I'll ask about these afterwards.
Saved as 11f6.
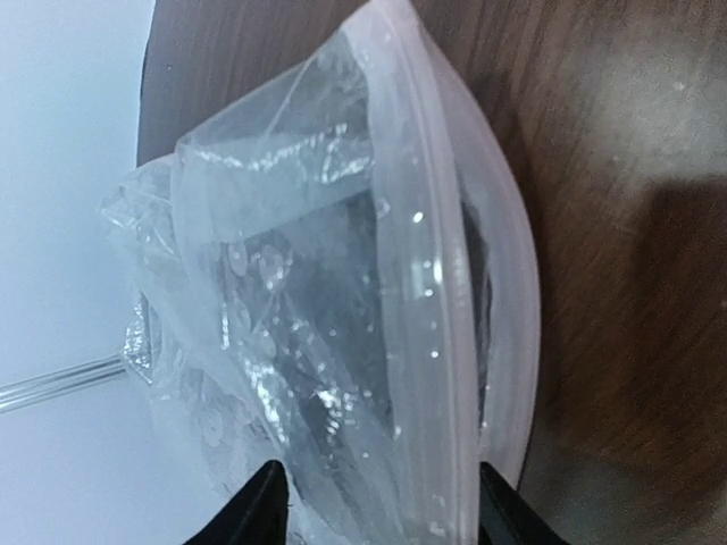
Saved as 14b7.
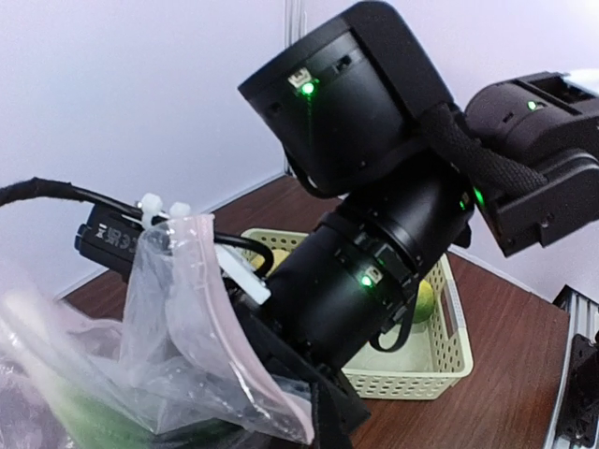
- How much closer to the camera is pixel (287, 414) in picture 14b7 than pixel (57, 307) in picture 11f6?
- 406 mm
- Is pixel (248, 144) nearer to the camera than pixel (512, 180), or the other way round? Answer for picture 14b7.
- pixel (512, 180)
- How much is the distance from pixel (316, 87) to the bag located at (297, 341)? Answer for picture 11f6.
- 103 mm
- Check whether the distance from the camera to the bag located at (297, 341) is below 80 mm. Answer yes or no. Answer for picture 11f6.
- no
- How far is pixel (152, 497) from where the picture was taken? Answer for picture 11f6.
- 458 mm
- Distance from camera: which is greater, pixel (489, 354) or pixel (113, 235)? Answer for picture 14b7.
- pixel (489, 354)
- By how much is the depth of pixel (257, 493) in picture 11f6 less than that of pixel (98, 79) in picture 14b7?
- 297 mm
